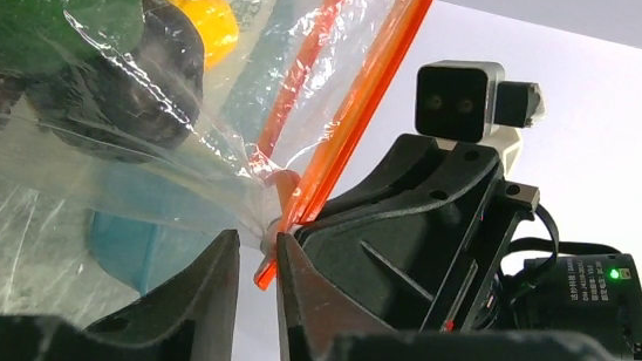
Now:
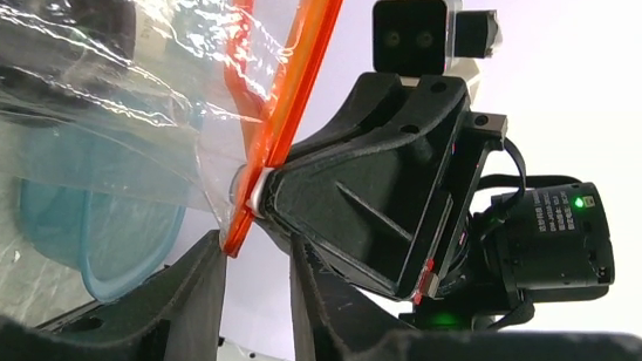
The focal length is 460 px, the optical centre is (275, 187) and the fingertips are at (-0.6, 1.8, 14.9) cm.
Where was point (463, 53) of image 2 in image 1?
[502, 121]
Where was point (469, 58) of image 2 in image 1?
[508, 126]
